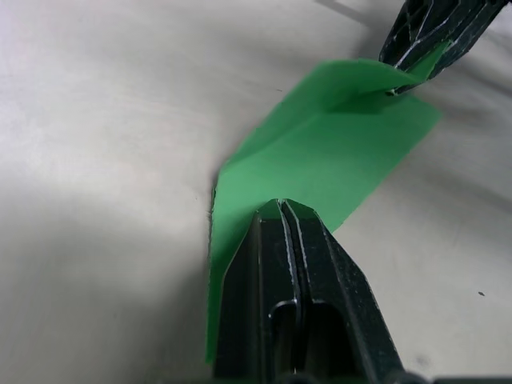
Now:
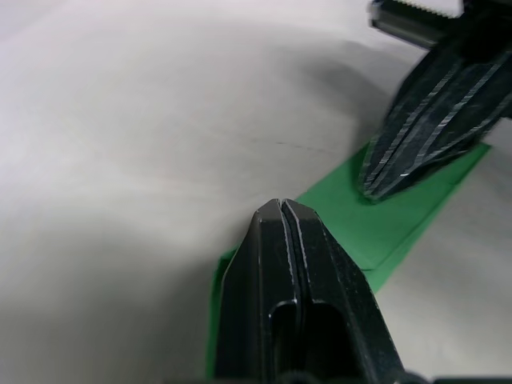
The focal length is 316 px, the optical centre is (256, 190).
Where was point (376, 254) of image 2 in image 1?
[337, 189]
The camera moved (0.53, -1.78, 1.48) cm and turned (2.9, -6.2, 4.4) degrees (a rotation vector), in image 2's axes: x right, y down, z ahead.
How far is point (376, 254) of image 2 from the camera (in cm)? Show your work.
Same point in image 1: (337, 189)
Lens distortion: small
With the camera's turn undone = (337, 189) rotated by (-2.9, 6.2, -4.4) degrees = (375, 197)
Disparity in y = 197 − 254 = -57 px
Pixels from centre = 197 − 190 = 7 px
Depth = (focal length × move down − pixels from centre × move ahead) ÷ disparity = (316 × (-1.78) − 7 × 1.48) ÷ (-57) = (-562.48 − 10.36) ÷ (-57) = -572.84 ÷ (-57) = 10.0 cm
